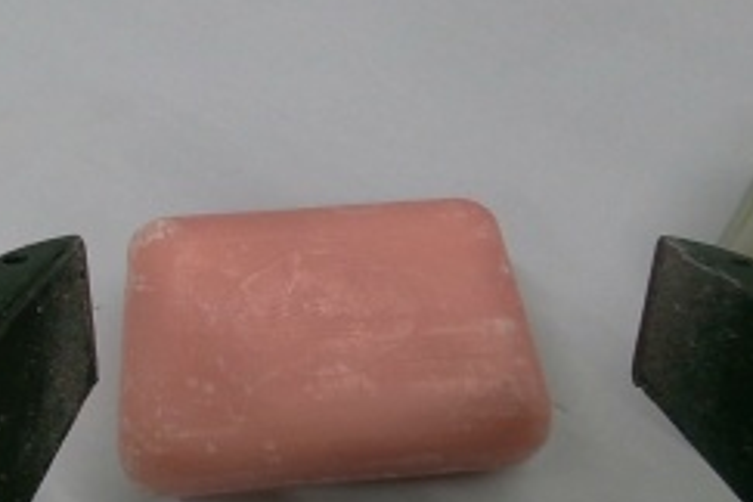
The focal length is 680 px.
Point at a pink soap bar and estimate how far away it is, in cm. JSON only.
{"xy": [330, 361], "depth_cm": 12.0}
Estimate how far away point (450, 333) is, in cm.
12.2
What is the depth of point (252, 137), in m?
0.185
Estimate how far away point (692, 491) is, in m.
0.134
